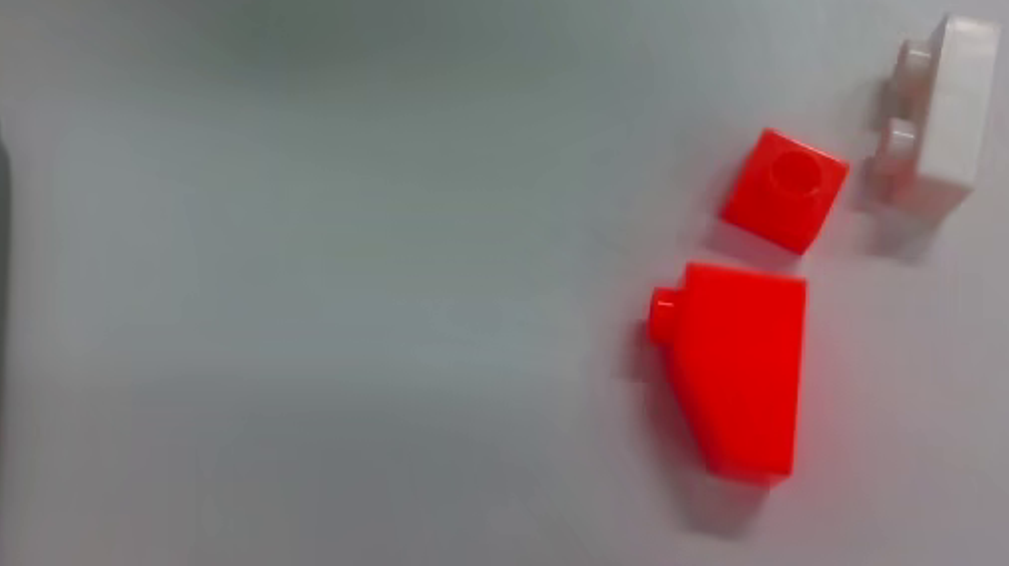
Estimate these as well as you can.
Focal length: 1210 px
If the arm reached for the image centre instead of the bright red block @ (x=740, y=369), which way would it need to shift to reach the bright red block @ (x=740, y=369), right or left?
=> right
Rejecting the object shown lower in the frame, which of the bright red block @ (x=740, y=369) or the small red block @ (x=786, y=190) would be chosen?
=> the small red block
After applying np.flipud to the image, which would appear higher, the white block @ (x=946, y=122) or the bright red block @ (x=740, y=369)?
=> the bright red block
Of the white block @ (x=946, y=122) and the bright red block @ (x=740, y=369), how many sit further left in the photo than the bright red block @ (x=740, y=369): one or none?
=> none
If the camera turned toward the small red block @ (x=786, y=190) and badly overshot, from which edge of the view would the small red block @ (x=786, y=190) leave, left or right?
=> left
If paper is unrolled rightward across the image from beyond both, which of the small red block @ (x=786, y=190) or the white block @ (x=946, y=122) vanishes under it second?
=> the white block
